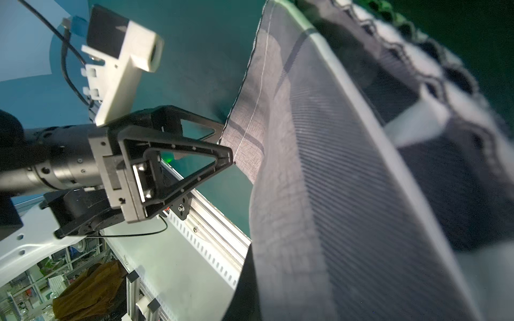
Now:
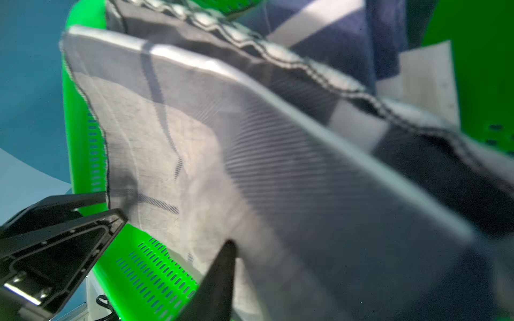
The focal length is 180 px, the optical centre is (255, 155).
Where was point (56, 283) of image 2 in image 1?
moved
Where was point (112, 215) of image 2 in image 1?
moved
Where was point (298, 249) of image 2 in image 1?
moved
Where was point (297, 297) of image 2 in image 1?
on the gripper
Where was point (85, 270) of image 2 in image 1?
moved
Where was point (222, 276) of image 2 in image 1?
on the gripper
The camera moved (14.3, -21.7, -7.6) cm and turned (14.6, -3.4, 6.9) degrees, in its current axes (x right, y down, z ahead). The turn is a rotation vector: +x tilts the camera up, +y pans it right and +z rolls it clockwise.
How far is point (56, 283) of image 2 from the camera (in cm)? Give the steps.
Match in image 1: it moved, so can't triangulate
Depth by eye ≈ 13.4 cm
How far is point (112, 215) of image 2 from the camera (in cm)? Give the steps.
Match in image 1: it moved, so can't triangulate
Depth by eye ≈ 16.2 cm
